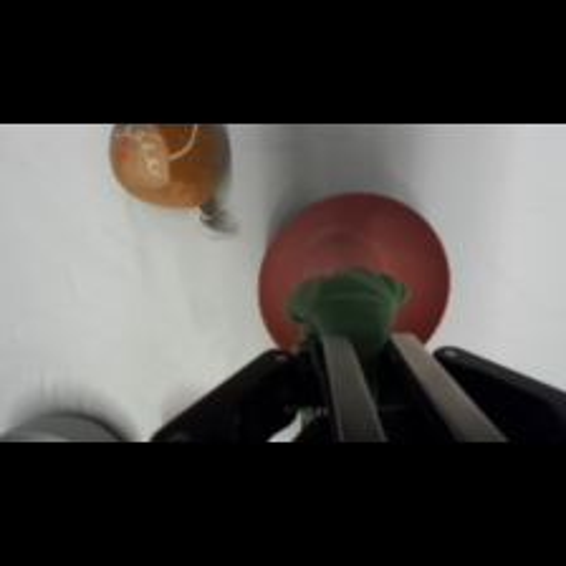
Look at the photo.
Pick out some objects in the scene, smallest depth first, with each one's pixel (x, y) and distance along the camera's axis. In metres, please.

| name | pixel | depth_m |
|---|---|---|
| orange-brown gingerbread toy | [165, 165] | 0.229 |
| red bowl | [380, 233] | 0.302 |

